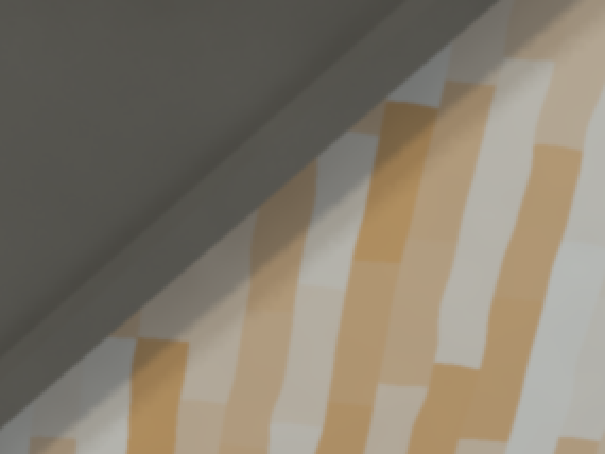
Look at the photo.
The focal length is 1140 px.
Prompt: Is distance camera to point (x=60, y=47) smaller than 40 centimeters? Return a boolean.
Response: true

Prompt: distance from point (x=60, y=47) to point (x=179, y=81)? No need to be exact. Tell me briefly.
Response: Somewhere around 2 centimeters.

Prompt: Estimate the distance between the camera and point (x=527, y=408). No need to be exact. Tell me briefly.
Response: About 26 centimeters.

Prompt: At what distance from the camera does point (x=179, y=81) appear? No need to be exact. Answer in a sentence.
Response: It's 21 centimeters away.

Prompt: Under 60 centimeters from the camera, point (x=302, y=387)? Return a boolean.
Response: true

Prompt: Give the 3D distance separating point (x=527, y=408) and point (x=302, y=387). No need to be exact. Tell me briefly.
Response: Just about 5 centimeters.

